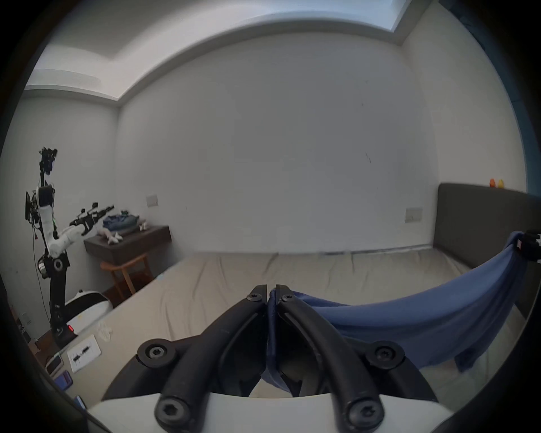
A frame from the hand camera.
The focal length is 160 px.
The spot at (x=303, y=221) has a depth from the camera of 105.1 centimeters.
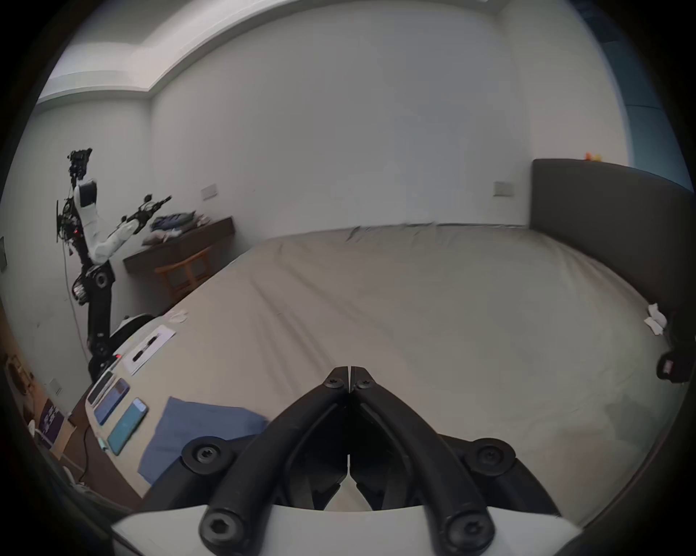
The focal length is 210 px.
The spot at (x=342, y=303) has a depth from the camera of 57.6 centimeters.
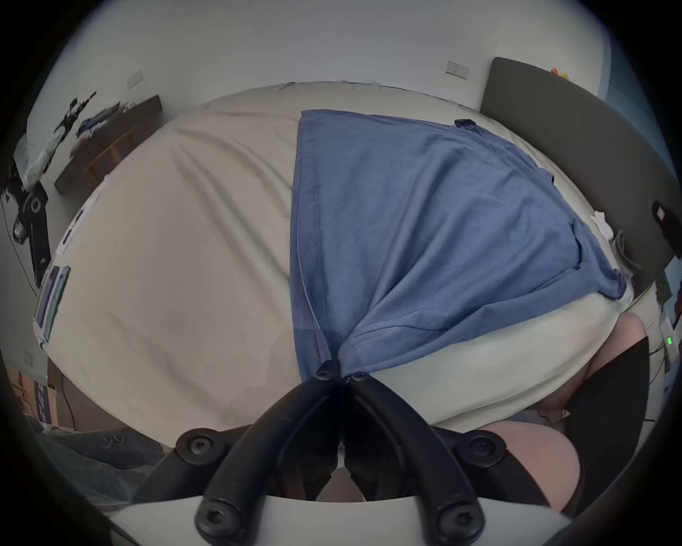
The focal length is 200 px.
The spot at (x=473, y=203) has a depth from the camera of 21.4 centimeters.
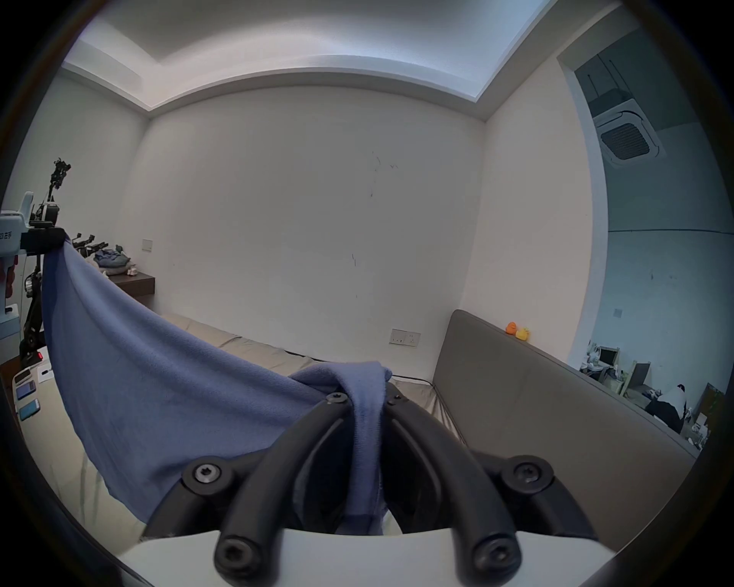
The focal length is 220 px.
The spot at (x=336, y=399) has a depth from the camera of 9.1 centimeters.
